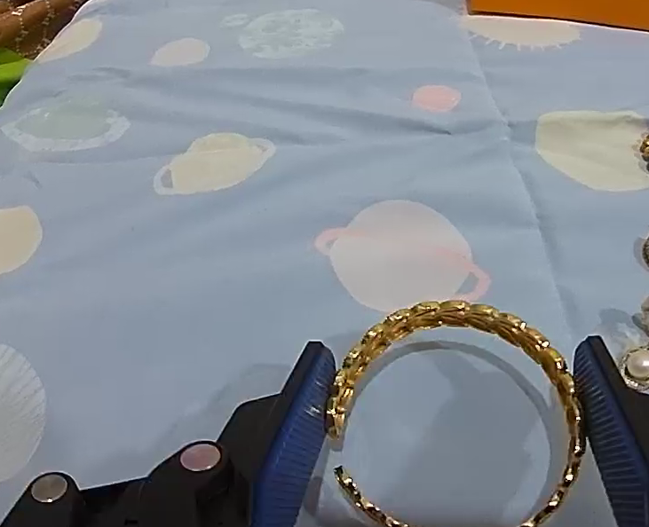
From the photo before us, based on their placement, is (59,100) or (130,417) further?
(59,100)

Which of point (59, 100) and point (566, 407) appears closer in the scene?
point (566, 407)

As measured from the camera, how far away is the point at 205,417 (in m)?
0.14

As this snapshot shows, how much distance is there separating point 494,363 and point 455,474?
0.03m

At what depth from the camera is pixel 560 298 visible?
148 mm

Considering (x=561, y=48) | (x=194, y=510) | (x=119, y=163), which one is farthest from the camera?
(x=561, y=48)

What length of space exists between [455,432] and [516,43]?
7.45 inches

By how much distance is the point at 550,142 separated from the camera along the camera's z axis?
0.620 ft

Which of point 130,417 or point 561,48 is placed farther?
point 561,48

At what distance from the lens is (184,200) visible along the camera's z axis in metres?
0.19

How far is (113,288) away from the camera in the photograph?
0.17 metres

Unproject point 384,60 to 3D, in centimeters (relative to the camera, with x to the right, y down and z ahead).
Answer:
(2.5, -9.0, 23.1)

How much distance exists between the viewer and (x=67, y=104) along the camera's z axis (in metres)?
0.23

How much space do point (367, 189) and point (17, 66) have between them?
1.531ft

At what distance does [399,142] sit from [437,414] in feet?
0.34

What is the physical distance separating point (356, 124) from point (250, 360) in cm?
10.3

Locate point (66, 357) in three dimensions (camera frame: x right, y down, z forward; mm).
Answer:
(-79, 29, 151)

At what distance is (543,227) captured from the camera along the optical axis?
165 mm

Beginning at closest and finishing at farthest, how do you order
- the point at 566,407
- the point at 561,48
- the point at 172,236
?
the point at 566,407 → the point at 172,236 → the point at 561,48

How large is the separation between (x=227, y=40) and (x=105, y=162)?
0.09 meters

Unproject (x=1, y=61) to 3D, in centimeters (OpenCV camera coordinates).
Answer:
(-33.8, -18.4, 45.4)

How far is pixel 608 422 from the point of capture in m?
0.09

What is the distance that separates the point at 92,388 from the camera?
0.475 ft
